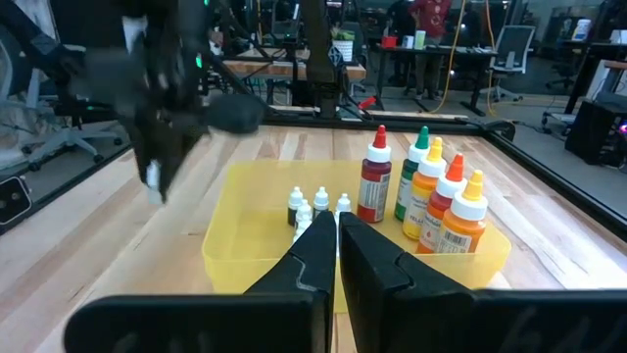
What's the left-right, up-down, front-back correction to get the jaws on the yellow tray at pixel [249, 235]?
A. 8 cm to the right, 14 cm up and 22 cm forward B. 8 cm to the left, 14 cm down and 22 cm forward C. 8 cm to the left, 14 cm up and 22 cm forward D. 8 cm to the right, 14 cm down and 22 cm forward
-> B
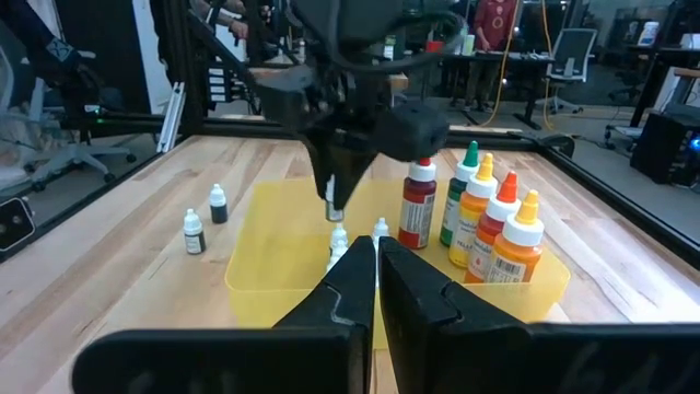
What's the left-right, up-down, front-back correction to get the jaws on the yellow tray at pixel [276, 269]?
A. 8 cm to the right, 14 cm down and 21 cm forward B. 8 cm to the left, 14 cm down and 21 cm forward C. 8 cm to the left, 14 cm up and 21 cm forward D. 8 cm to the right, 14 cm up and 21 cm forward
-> B
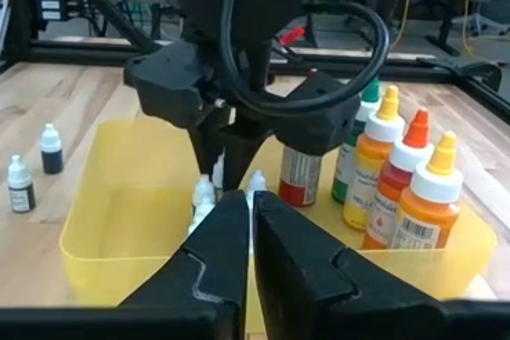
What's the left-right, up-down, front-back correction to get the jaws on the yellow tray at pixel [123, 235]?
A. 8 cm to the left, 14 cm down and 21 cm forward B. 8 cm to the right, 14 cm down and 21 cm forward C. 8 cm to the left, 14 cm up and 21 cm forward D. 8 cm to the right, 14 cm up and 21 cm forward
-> A
